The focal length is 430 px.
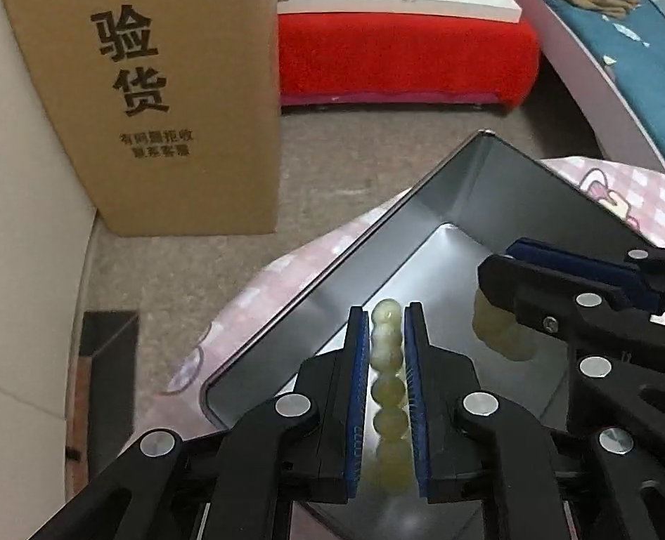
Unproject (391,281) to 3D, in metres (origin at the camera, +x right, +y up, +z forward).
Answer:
(0.027, -0.006, 0.199)

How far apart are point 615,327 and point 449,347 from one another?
0.101 m

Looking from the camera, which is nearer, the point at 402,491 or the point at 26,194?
the point at 402,491

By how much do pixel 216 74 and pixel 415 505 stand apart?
0.693 meters

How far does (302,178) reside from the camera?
1.134 m

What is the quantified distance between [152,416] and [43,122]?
0.787 metres

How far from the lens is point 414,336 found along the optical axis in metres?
0.105

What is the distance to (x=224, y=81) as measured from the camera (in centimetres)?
67.2

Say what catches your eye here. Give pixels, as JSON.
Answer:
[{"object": "dark metal tin box", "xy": [446, 187]}, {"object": "pale green bead bracelet", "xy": [390, 398]}]

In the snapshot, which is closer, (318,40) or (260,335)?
(260,335)

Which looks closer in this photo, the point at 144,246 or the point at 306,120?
the point at 144,246

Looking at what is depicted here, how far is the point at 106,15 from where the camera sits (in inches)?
20.38

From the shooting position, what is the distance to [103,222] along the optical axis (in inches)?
40.67

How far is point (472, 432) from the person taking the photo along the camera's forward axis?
0.071 metres

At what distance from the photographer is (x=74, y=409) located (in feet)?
2.652

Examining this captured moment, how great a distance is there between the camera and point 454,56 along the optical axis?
1.036 metres

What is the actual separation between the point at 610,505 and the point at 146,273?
105.5 centimetres

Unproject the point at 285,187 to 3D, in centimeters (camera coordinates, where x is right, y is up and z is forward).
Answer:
(-12.4, 21.2, 111.6)
